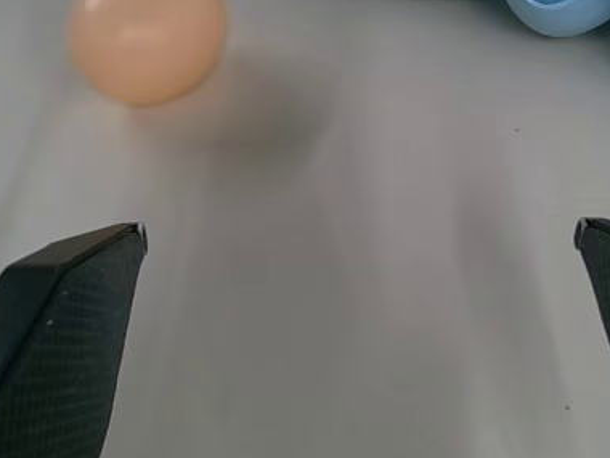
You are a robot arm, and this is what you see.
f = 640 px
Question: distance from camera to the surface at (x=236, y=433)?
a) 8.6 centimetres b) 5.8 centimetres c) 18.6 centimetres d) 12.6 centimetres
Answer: d

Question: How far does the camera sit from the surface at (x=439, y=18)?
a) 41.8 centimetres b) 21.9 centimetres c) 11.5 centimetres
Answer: b

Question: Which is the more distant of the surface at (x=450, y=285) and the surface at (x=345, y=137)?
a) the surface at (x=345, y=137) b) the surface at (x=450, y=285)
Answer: a

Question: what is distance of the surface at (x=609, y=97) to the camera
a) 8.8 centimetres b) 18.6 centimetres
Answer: b

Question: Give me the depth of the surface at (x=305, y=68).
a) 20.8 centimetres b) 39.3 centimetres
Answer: a

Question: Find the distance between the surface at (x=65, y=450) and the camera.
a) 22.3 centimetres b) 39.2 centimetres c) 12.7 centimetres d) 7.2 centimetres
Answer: d

